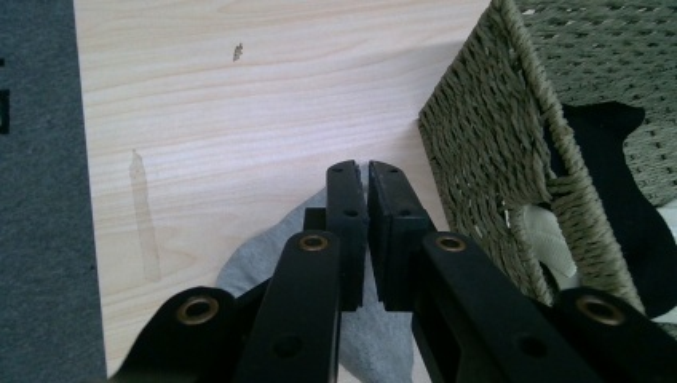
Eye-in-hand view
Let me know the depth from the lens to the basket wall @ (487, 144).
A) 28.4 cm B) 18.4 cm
B)
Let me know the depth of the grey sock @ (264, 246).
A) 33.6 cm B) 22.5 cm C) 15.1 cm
B)
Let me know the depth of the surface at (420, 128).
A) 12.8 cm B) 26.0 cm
B)
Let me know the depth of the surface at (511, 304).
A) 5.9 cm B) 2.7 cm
A)
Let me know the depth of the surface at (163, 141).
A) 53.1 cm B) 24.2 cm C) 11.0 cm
B)
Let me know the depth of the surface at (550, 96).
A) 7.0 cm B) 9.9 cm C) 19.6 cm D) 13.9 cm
D)
